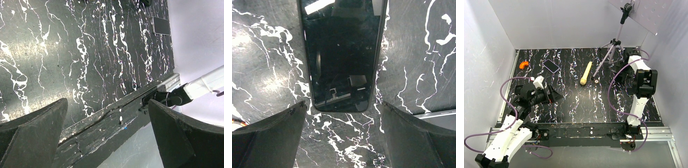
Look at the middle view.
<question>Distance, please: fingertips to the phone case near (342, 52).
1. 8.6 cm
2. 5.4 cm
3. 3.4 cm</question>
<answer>2</answer>
